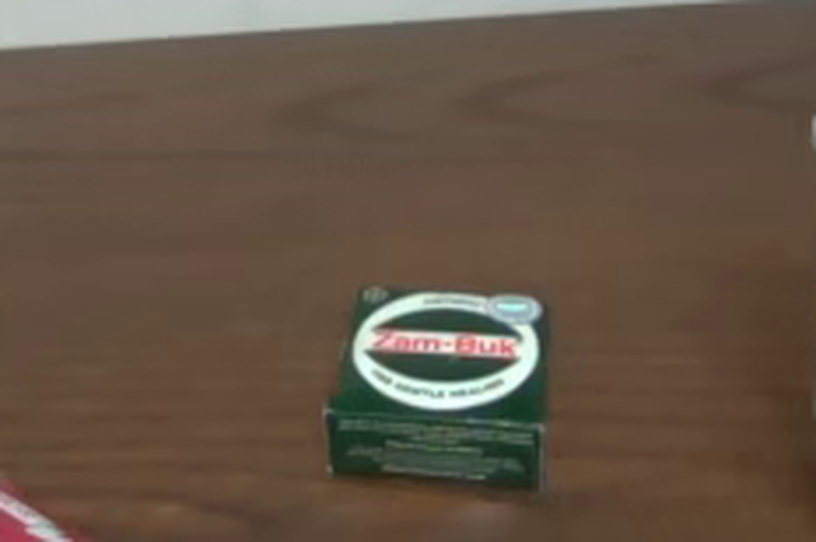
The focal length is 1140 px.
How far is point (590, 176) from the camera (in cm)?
47.3
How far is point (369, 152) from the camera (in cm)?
50.1
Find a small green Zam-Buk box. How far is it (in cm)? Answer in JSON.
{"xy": [436, 414], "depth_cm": 32.0}
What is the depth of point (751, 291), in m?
0.40
